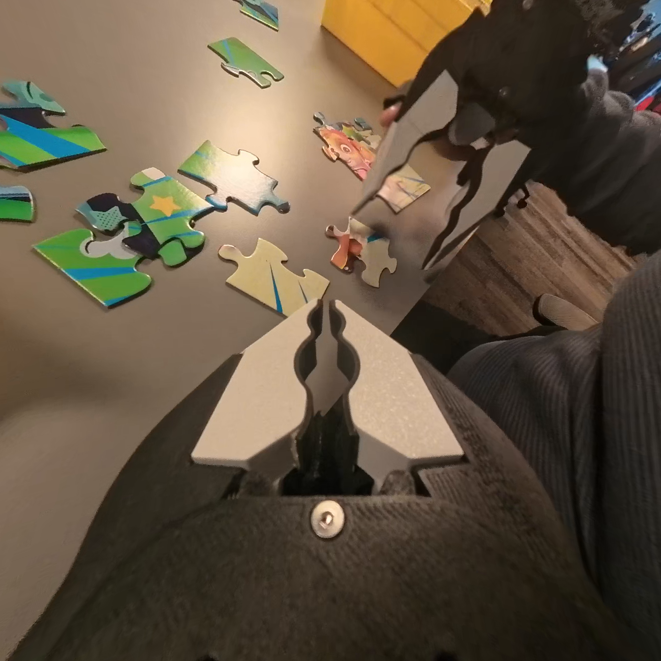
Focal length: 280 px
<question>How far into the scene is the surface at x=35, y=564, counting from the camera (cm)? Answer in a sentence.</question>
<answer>The surface at x=35, y=564 appears at a camera distance of 9.6 centimeters.</answer>
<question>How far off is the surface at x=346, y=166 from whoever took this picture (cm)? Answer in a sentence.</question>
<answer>The distance from the camera to the surface at x=346, y=166 is 27.1 centimeters.</answer>
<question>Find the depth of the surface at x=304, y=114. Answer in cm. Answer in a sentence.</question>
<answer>The camera's distance to the surface at x=304, y=114 comes out to 27.7 centimeters.</answer>
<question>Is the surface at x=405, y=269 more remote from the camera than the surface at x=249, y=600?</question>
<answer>Yes</answer>
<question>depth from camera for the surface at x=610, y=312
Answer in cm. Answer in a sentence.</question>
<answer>The surface at x=610, y=312 has a depth from the camera of 20.3 centimeters.</answer>
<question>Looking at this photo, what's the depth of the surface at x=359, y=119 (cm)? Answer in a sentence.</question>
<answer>The distance from the camera to the surface at x=359, y=119 is 31.8 centimeters.</answer>
